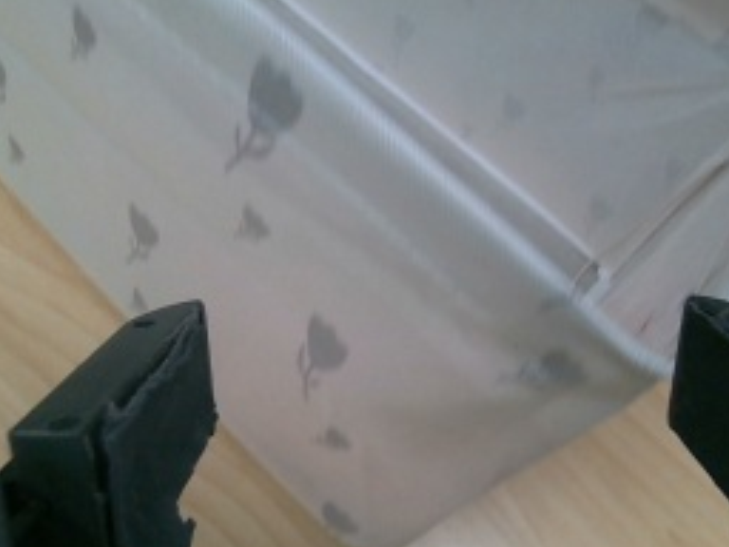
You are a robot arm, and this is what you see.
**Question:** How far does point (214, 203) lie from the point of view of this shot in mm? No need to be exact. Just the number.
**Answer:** 199

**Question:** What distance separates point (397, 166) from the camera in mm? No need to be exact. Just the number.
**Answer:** 145

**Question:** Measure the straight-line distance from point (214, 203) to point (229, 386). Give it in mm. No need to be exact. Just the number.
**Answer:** 93

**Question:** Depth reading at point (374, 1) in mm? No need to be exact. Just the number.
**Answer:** 459

